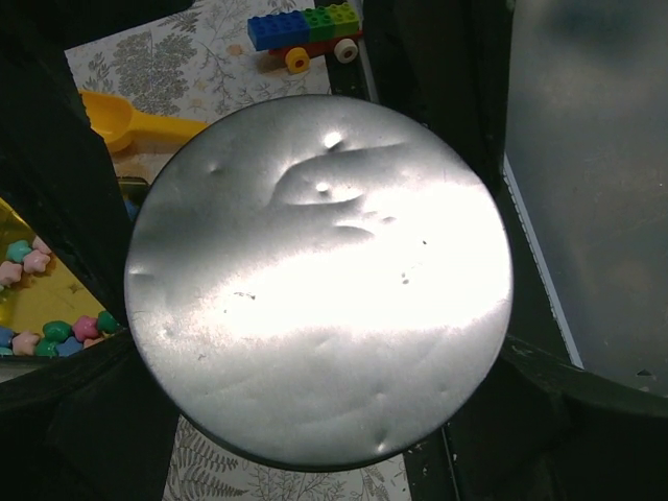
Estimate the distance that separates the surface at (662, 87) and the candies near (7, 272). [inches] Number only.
28.7

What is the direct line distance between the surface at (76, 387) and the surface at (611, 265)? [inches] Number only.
18.5

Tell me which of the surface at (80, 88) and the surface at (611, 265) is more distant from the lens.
surface at (80, 88)

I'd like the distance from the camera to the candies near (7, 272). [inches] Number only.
16.3

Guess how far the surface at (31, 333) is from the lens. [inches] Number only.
15.5

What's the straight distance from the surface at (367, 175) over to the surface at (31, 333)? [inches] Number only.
16.4

